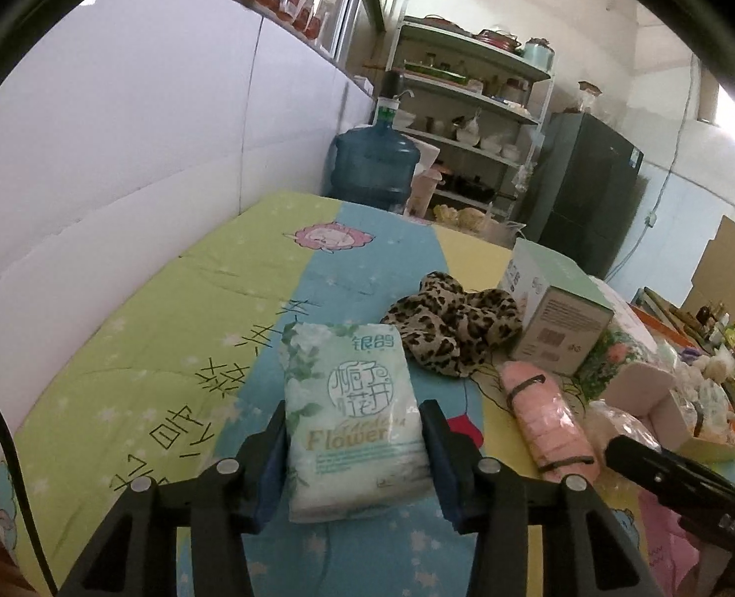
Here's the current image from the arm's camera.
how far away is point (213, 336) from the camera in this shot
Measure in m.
0.165 m
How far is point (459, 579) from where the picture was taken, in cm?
7.8 cm
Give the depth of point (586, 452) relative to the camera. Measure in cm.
11.9 cm
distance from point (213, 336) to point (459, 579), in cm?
18.0 cm
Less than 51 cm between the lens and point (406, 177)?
No
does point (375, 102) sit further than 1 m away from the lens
Yes
